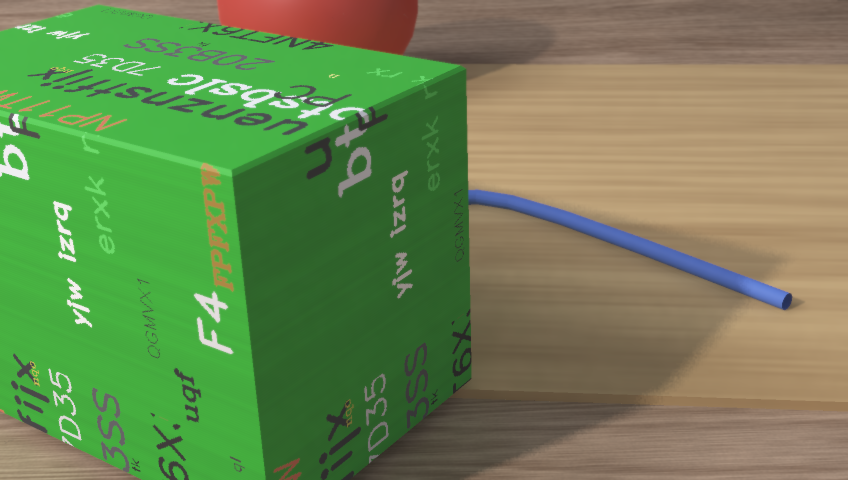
Q: what is distance between pixel column 804, row 273 and pixel column 163, row 347
Give it in centimetres. Round it. Number only.
A: 18
Q: Can you measure pixel column 127, row 422 to pixel column 762, row 120? Give it in centimetres. Round it. Number only.
A: 28
Q: Judging by depth only, is pixel column 733, row 364 nearer to the viewer than pixel column 135, row 96? (Y/N)
A: N.
Q: Distance, pixel column 242, row 248 to pixel column 135, row 96? Give it in centimetres. Round it. Number only.
A: 5
Q: Tell me if pixel column 804, row 273 is nearer to the camera than 20 cm. (Y/N)
A: N.
